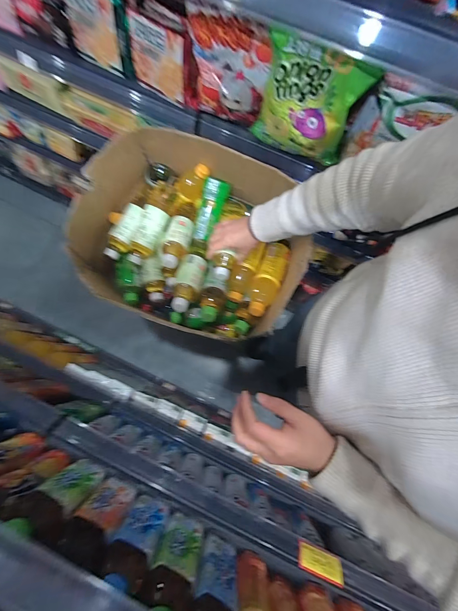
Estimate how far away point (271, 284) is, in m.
0.599
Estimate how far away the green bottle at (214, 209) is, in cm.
69.5
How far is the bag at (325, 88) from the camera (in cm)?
43.8
